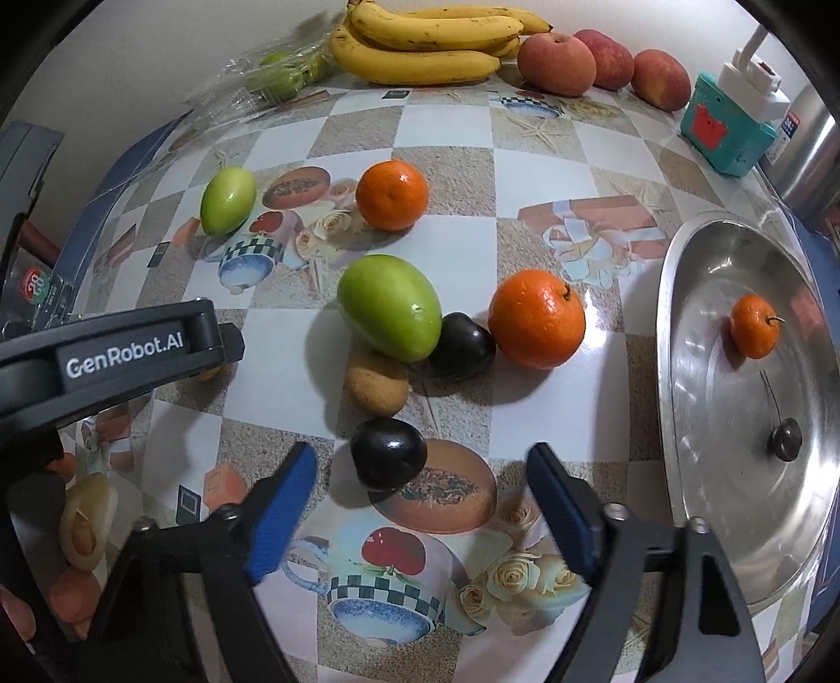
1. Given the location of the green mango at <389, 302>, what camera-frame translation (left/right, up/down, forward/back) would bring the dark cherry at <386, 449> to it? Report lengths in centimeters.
0.1 cm to the right, 5.2 cm up, 0.2 cm back
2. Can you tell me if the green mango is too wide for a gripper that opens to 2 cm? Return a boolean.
true
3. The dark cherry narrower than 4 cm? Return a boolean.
true
